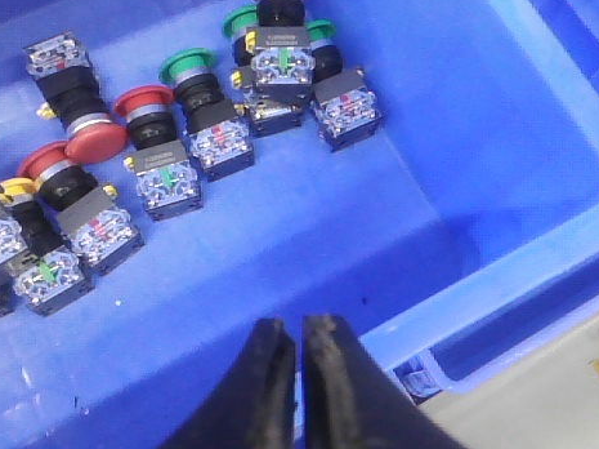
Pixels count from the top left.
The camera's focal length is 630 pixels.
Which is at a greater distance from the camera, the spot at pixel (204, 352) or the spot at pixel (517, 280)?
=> the spot at pixel (204, 352)
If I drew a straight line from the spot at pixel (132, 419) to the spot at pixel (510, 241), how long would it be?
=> 22.9 centimetres
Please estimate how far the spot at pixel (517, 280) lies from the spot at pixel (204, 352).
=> 20.3 centimetres
